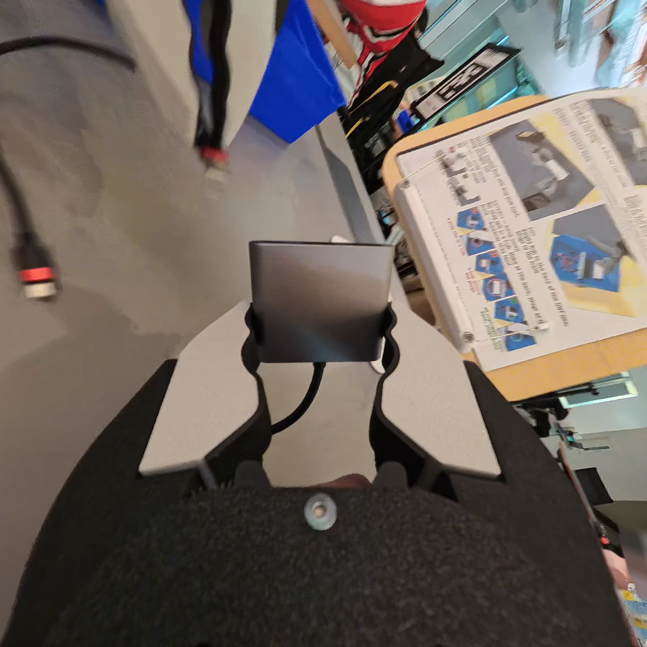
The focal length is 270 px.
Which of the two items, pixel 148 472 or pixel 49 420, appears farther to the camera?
pixel 49 420

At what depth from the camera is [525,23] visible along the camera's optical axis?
430.3cm

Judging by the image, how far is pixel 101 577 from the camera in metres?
0.04

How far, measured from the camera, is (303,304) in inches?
4.43

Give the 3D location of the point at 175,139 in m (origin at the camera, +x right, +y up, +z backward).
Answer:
(-0.134, 0.166, -0.245)

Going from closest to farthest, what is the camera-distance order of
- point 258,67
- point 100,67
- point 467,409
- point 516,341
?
point 467,409 < point 258,67 < point 100,67 < point 516,341

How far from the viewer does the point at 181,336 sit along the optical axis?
0.606 feet

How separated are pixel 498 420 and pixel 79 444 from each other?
17.3 cm

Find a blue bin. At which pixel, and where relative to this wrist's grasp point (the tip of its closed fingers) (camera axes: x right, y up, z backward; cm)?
[294, 77], offset (-3.5, 28.8, -18.4)

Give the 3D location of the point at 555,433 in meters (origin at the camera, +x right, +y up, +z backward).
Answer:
(4.045, -1.924, -4.732)

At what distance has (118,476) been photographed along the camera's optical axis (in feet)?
0.19

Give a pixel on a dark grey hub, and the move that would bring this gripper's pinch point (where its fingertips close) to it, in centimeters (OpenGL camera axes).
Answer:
(320, 301), offset (-0.1, 0.0, 3.1)

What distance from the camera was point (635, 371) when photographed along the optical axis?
4.53 meters

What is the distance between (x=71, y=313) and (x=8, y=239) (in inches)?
1.73

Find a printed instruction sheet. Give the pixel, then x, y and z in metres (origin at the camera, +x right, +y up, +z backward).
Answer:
[525,227], at (0.230, 0.109, -0.310)

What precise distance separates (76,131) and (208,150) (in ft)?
0.39

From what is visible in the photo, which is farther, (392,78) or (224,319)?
(392,78)

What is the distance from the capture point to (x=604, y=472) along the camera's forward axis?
4.73 metres

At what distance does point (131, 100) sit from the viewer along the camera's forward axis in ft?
0.73

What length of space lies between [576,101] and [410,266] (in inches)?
89.04
